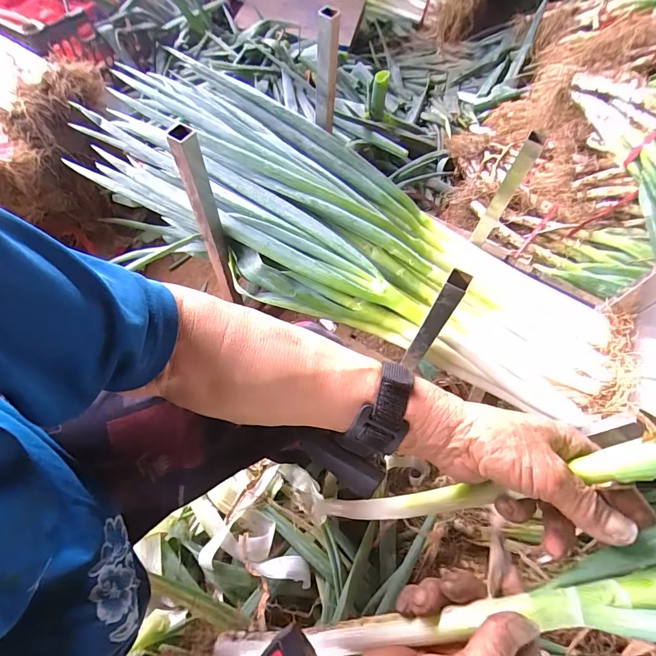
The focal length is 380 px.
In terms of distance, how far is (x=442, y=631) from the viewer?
258 mm

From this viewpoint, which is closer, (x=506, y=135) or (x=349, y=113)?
(x=349, y=113)

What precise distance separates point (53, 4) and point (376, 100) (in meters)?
0.894

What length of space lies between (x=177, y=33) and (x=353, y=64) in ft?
1.508

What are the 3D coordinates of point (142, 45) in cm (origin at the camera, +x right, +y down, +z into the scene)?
(-50.3, -76.3, 105.0)

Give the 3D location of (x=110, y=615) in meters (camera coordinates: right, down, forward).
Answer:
(-0.172, 0.228, 0.295)

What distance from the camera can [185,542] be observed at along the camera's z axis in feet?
1.807

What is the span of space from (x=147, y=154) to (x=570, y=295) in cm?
74.7

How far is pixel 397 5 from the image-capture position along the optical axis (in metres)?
1.126

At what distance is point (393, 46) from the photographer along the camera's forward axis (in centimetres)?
112.4

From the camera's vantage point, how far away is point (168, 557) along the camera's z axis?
54.0 cm

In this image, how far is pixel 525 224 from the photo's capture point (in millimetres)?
840

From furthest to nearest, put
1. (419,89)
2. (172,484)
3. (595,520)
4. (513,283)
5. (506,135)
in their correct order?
(419,89) → (506,135) → (513,283) → (172,484) → (595,520)

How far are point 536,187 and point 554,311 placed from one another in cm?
36.8

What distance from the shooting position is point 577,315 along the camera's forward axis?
658 millimetres

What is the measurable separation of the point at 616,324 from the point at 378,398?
57.5 centimetres

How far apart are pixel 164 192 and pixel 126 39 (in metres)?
0.803

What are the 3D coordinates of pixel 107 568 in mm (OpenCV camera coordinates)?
(-188, 206, 319)

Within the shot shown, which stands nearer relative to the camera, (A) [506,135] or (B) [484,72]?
(A) [506,135]

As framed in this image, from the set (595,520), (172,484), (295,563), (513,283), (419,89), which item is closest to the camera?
(595,520)

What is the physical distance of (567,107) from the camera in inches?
34.92

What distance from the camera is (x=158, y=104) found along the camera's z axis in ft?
2.115

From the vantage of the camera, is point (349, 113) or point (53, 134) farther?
point (349, 113)
